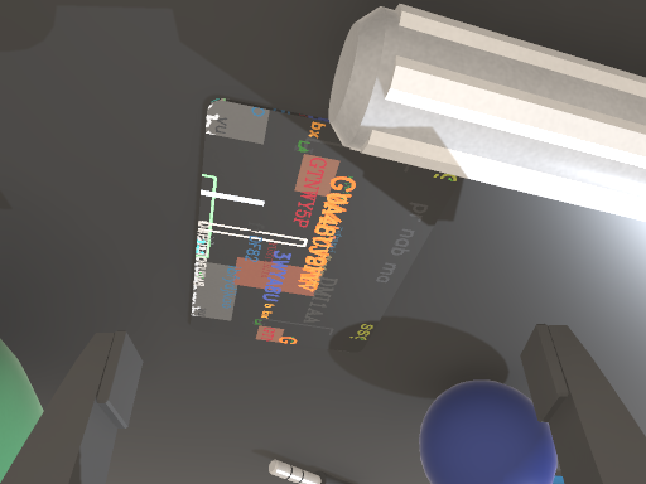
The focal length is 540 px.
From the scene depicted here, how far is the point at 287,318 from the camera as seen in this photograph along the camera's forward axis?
159 millimetres

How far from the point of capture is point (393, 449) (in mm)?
240

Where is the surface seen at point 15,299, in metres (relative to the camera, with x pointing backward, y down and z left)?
(-0.157, 0.017, 0.089)

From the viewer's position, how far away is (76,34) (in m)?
0.09

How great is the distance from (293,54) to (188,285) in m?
0.08

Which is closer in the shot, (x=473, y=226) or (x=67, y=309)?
(x=473, y=226)

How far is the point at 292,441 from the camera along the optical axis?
23.7 cm

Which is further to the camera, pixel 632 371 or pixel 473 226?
pixel 632 371

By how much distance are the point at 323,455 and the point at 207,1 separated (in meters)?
0.21

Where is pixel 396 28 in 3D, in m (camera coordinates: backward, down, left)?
(-0.077, -0.030, -0.010)

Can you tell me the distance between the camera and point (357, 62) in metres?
0.08

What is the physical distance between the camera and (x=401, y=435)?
0.747 feet

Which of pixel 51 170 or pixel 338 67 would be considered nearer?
pixel 338 67

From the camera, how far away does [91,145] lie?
0.11 m

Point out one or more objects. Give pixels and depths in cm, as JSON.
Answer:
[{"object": "card", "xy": [303, 230], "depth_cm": 13.0}, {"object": "screwdriver", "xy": [492, 110], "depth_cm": 7.8}, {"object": "ball", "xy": [486, 437], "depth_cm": 15.9}]

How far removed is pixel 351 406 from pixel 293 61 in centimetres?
14.6

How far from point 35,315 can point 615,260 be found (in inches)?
6.42

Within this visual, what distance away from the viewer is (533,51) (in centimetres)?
8.1
